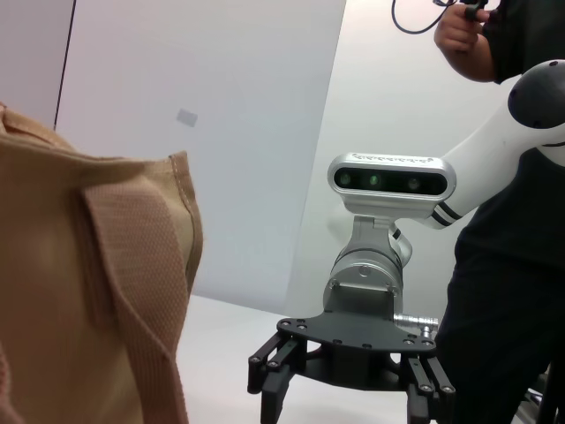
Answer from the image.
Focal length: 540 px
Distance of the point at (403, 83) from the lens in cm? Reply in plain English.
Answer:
The distance from the camera to the point at (403, 83) is 168 cm.
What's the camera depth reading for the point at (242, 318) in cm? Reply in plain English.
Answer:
The range from the camera to the point at (242, 318) is 78 cm.
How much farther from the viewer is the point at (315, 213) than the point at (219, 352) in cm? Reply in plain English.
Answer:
The depth offset of the point at (315, 213) relative to the point at (219, 352) is 96 cm.
